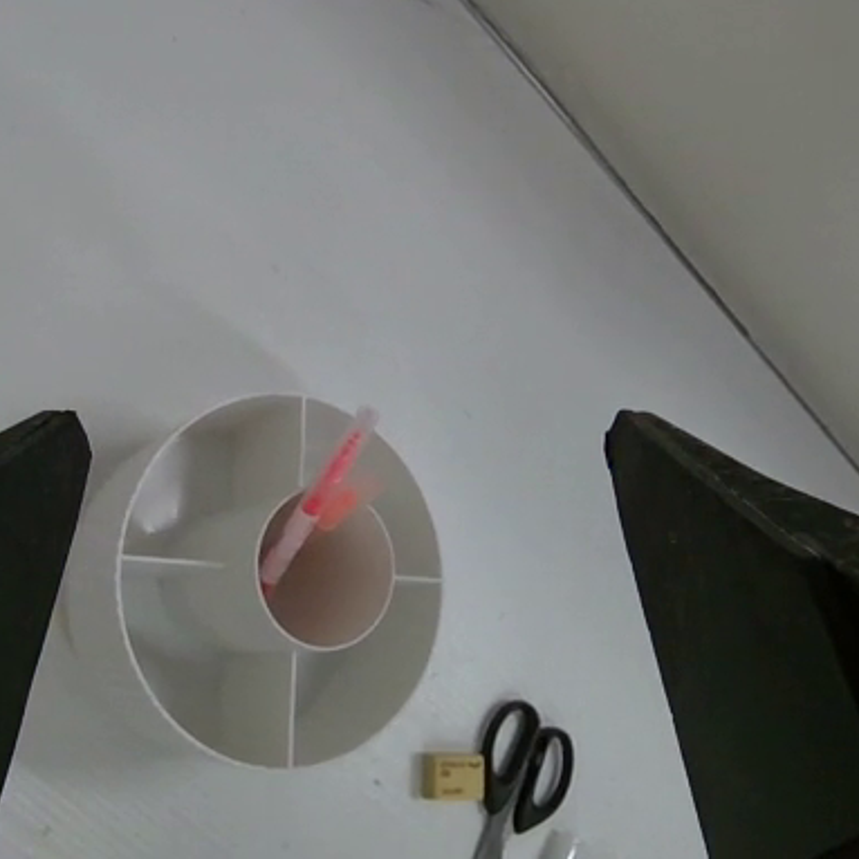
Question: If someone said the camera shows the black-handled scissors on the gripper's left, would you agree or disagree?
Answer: Disagree.

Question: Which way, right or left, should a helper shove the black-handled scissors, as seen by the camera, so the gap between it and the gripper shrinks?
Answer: Left.

